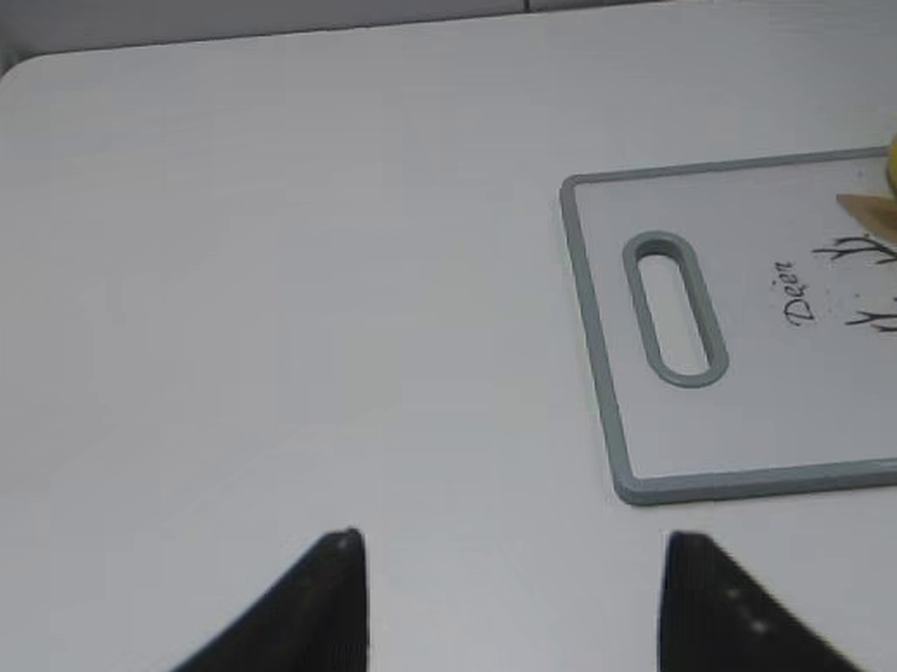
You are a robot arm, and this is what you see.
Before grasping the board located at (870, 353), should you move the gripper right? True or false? True
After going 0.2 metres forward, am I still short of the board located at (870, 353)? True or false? True
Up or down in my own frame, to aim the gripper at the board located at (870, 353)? Down
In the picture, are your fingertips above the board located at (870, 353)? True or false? False
